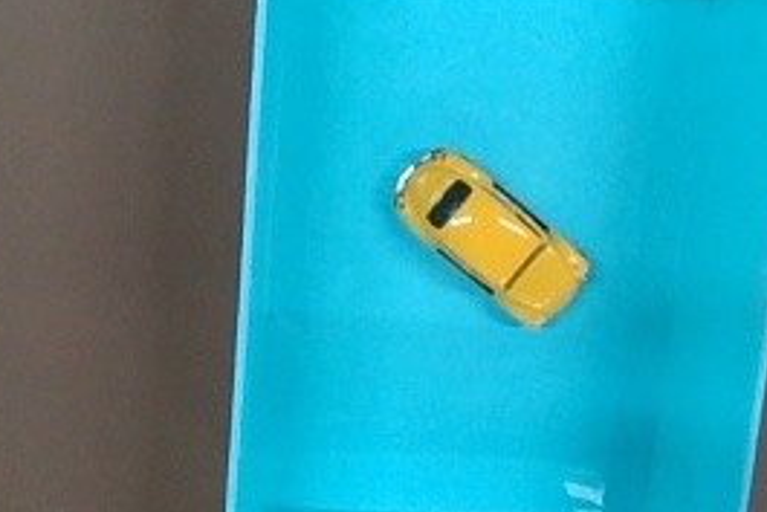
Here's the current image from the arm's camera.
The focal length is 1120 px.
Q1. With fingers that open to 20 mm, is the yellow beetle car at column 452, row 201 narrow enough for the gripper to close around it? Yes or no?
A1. no

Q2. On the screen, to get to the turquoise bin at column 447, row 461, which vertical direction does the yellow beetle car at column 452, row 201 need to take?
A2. down

